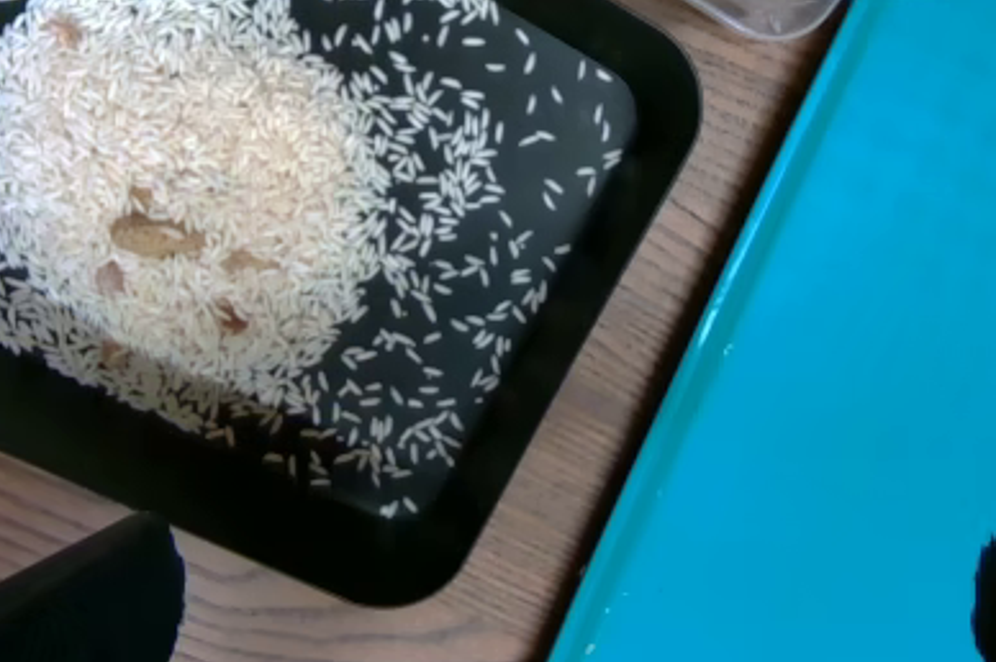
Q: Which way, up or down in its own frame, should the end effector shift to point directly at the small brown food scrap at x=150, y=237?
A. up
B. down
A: B.
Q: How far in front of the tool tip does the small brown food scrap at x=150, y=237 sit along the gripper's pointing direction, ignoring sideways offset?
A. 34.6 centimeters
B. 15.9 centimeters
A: B.
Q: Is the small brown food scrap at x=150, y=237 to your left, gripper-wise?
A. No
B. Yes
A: B.
